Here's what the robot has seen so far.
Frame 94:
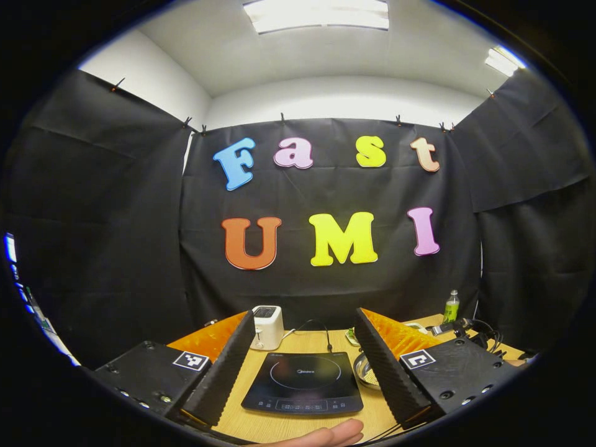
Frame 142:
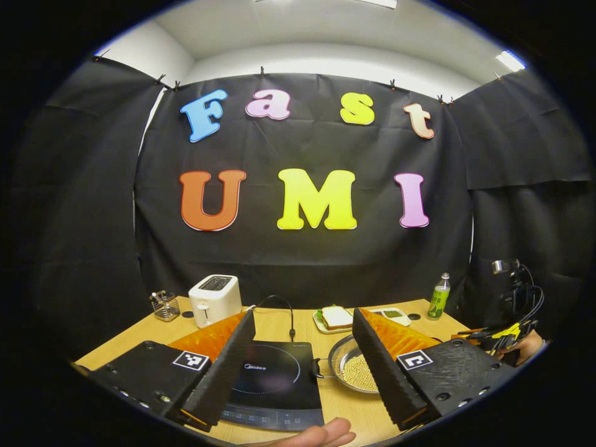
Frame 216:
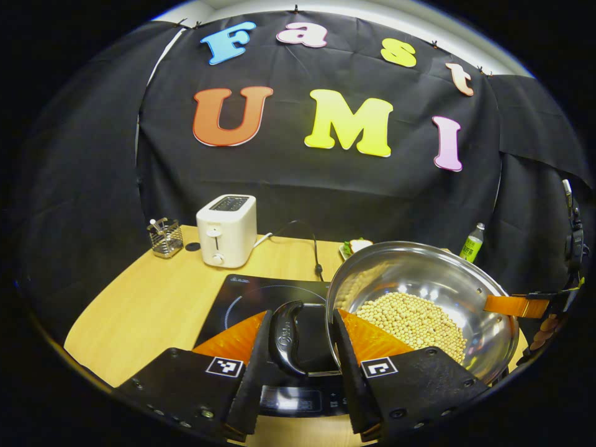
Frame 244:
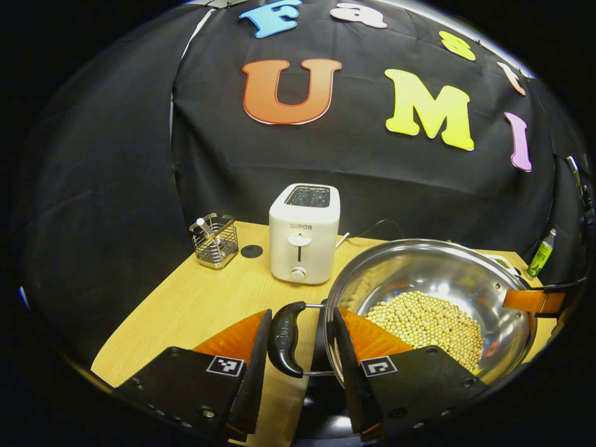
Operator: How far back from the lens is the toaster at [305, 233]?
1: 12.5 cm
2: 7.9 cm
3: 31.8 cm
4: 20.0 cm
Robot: 3
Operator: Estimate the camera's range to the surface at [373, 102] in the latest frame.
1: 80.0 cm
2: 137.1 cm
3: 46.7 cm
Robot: 3
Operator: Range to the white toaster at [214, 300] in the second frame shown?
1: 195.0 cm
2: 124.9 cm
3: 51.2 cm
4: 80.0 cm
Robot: 3
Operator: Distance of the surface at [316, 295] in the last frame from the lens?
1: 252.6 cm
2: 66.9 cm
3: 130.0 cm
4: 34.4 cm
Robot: 4
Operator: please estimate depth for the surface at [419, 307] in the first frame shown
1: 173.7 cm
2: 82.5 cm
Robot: 2
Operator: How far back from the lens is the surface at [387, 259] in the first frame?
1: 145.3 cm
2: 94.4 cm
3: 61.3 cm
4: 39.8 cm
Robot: 2
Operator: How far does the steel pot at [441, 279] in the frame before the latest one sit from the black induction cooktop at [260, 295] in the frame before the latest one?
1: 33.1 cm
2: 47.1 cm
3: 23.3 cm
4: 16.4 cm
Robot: 1
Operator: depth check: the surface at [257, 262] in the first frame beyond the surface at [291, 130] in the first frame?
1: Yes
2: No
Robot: 2
